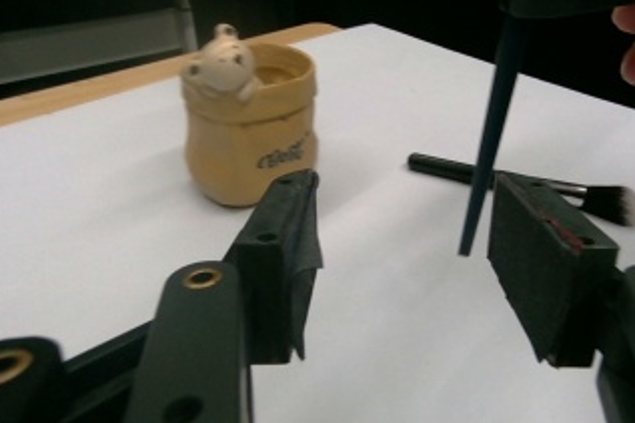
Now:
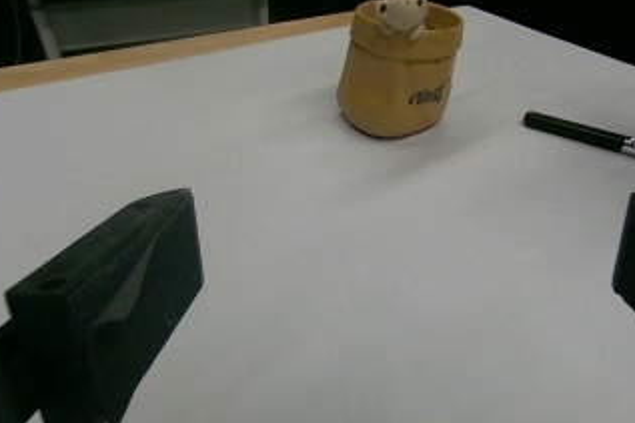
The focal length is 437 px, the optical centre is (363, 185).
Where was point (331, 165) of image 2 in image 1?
[168, 251]
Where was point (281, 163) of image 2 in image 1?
[105, 256]
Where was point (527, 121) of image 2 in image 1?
[411, 164]
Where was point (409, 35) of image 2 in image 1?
[237, 95]
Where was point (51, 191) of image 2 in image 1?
out of view
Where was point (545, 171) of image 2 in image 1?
[423, 228]
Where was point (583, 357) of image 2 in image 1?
out of view
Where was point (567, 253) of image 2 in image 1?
[432, 342]
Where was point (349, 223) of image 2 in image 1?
hidden
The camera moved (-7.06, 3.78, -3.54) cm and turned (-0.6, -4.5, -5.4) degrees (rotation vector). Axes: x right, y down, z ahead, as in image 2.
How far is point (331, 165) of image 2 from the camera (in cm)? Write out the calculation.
Same point in image 1: (168, 251)
Lens distortion: small
Corrected for the turn = (168, 251) rotated by (0.6, 4.5, 5.4) degrees = (203, 228)
Shift in x = 203 - 331 = -128 px
Pixels from centre = 203 - 363 = -160 px
Depth = (focal length * move right - pixels from centre * move ahead) / shift = (437 * (-7.06) - (-160) * (-3.54)) / (-128) = (-3085.22 - 566.4) / (-128) = -3651.62 / (-128) = 28.5 cm
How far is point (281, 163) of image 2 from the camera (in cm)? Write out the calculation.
Same point in image 1: (105, 256)
Lens distortion: small
Corrected for the turn = (105, 256) rotated by (0.6, 4.5, 5.4) degrees = (145, 226)
Shift in x = 145 - 281 = -136 px
Pixels from centre = 145 - 363 = -218 px
Depth = (focal length * move right - pixels from centre * move ahead) / shift = (437 * (-7.06) - (-218) * (-3.54)) / (-136) = (-3085.22 - 771.72) / (-136) = -3856.94 / (-136) = 28.4 cm
